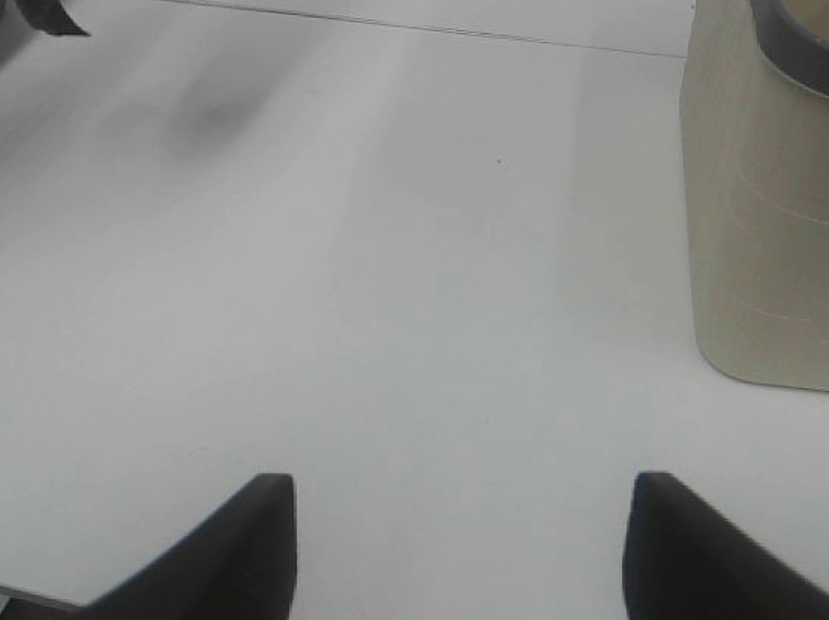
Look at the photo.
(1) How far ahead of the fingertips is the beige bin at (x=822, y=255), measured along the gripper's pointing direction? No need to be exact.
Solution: About 0.24 meters, forward only.
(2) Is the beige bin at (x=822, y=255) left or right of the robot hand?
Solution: right
